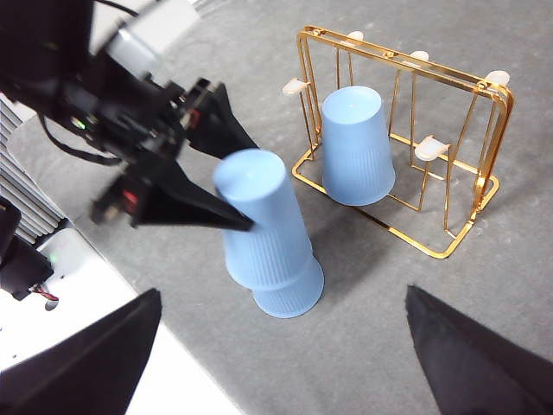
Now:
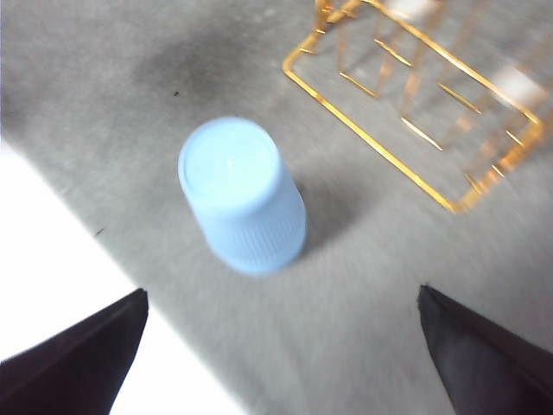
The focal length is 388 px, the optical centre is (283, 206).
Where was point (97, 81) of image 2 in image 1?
hidden
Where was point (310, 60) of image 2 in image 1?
[312, 165]
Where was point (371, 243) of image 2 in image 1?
[375, 293]
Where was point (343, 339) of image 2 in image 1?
[359, 376]
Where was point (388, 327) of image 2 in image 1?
[397, 362]
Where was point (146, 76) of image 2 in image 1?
hidden
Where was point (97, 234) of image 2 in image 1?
hidden
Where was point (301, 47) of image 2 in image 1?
[305, 156]
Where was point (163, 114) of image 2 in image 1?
hidden
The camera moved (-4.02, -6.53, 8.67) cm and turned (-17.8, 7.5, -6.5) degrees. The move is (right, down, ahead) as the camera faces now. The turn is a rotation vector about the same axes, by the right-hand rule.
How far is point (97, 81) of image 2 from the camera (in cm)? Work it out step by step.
Same point in image 1: hidden, so can't triangulate
Estimated depth ≈ 41.1 cm
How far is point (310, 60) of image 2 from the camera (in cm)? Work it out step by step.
Same point in image 1: (312, 165)
Lens distortion: small
Without the rotation = (312, 165) rotated by (17.8, -7.5, 6.5) degrees = (273, 36)
Disparity in x = 273 − 310 = -37 px
Pixels from centre = 273 − 283 = -10 px
Depth = (focal length × move right − pixels from centre × move ahead) / disparity = (388 × (-4.02) − (-10) × 8.67) / (-37) = (-1559.76 − (-86.7)) / (-37) = -1473.06 / (-37) = 39.8 cm
